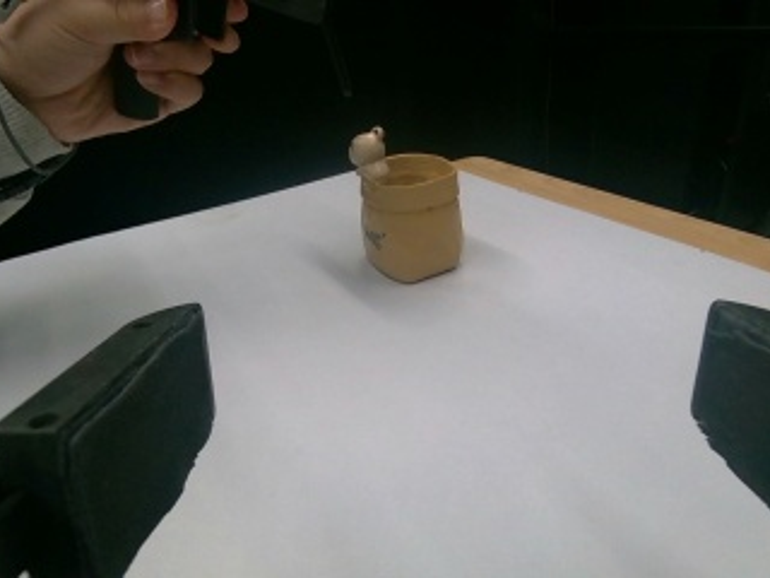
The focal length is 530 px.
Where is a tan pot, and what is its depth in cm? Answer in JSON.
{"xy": [412, 217], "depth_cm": 36.8}
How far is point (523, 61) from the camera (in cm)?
133.6
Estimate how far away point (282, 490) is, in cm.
23.6
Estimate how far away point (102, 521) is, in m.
0.061
